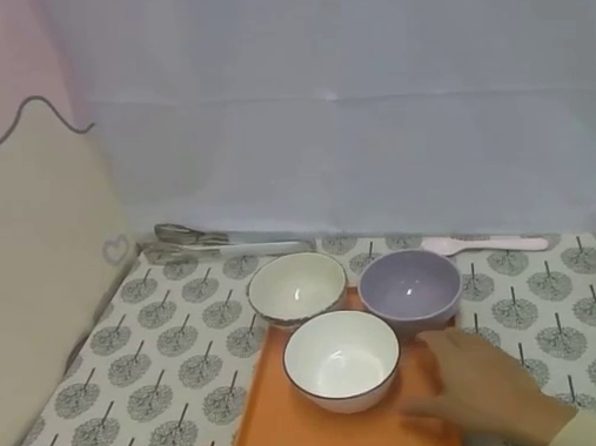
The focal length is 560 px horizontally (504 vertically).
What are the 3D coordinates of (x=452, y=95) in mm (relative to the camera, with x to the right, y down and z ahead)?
(178, -162, 635)

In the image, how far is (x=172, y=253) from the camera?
2.647ft

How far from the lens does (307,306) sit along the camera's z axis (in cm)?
64.1

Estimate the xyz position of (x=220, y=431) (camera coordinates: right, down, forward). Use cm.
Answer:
(-7.7, 23.4, 57.2)

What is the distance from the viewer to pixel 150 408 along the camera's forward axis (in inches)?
24.22

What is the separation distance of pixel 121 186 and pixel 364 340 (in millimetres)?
429

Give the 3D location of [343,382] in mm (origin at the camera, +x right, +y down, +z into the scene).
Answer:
(49, 188, 586)

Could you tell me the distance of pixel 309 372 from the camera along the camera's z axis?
58.8cm

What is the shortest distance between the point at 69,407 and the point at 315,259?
1.072 feet

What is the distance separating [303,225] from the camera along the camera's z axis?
782mm

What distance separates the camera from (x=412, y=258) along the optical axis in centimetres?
64.8

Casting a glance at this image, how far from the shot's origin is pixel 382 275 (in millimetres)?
631

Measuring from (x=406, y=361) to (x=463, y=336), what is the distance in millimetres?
113

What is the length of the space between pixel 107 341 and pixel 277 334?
0.727 ft

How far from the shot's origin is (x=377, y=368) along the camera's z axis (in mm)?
587

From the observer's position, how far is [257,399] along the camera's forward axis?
0.581m
